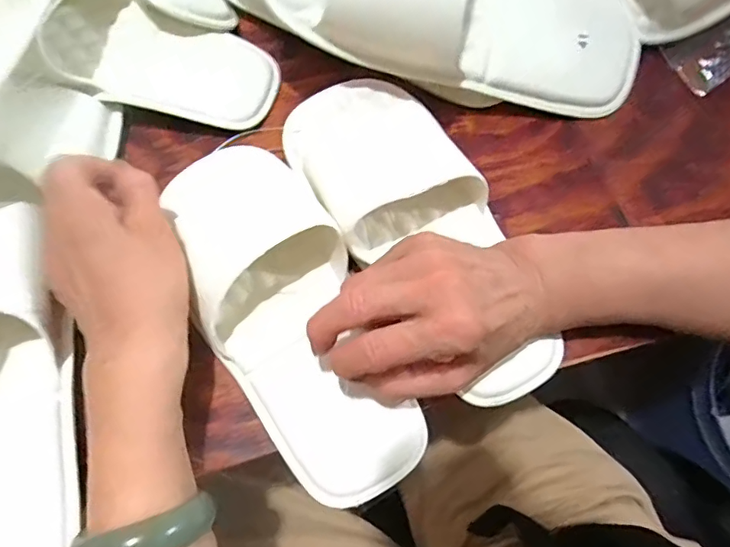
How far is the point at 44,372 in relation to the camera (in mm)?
295

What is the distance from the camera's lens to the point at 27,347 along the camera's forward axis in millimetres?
303

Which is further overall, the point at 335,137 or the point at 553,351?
the point at 335,137

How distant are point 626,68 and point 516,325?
22.6 centimetres

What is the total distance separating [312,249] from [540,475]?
272mm

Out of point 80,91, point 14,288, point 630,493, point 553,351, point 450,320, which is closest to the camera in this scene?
point 450,320

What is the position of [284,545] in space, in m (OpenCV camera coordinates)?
(-0.067, 0.226, 0.430)

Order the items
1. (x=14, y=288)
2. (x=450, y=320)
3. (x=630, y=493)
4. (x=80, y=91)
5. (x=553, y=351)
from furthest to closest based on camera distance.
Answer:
(x=630, y=493)
(x=80, y=91)
(x=553, y=351)
(x=14, y=288)
(x=450, y=320)

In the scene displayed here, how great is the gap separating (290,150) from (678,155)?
0.866 ft

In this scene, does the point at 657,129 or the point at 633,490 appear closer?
the point at 657,129

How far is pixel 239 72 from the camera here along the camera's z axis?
0.38 meters

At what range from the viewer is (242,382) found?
0.30m

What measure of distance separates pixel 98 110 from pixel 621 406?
94.1 centimetres

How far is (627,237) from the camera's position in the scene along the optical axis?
290 millimetres

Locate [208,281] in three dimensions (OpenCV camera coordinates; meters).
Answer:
(-0.088, 0.004, 0.289)

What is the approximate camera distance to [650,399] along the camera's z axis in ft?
2.99

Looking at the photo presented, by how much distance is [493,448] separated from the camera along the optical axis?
1.437 ft

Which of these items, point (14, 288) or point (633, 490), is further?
point (633, 490)

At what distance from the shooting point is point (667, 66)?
0.37 meters

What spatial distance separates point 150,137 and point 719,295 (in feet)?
1.24

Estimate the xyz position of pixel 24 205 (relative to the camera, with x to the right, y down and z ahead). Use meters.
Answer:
(-0.202, -0.040, 0.307)

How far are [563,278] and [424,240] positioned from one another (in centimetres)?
7.7

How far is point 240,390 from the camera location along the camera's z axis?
0.31m
